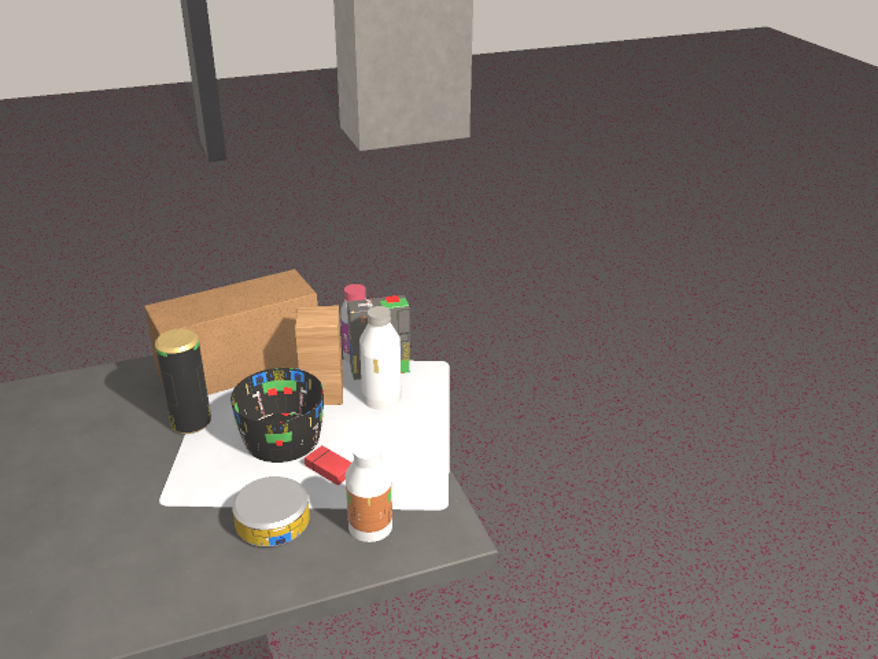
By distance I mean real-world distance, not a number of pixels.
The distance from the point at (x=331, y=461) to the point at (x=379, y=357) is 153 millimetres.
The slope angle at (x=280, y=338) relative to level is 90 deg.
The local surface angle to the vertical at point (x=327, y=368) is 0 deg.
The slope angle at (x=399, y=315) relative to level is 90 deg.
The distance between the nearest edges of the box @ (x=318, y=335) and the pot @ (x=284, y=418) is 12 millimetres.
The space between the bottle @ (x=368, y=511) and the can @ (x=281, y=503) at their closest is 45 millimetres.
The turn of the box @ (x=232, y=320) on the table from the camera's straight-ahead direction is 60 deg.
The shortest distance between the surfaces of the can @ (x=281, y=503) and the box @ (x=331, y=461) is 48 millimetres.
